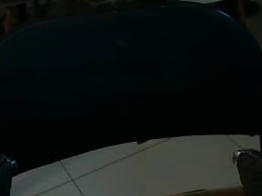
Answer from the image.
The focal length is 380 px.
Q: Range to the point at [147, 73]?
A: Roughly 19.2 in
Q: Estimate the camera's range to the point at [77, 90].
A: Roughly 18.2 in
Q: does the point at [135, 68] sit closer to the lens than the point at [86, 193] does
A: Yes
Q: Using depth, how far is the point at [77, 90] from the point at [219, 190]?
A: Roughly 8.0 in
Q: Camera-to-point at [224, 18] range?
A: Roughly 20.0 in
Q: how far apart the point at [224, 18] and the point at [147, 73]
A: Roughly 4.8 in
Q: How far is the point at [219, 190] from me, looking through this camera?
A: Roughly 17.7 in
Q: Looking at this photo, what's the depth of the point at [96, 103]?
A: Roughly 18.7 in
